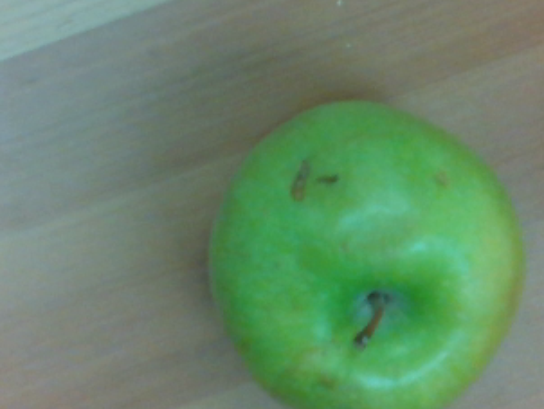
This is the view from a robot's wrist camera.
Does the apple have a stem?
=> Yes, the apple has a stem.
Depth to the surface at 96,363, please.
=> Around 0.27 meters.
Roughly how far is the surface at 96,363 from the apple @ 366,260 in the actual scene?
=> Around 0.09 meters.
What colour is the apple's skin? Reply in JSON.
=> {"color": "green"}
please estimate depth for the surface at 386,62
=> Around 0.28 meters.
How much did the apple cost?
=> I can't tell the apple's price from a photo.
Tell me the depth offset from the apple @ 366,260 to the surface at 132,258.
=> Around 0.05 meters.
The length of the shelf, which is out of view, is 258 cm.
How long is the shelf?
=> The shelf is 258 cm long.
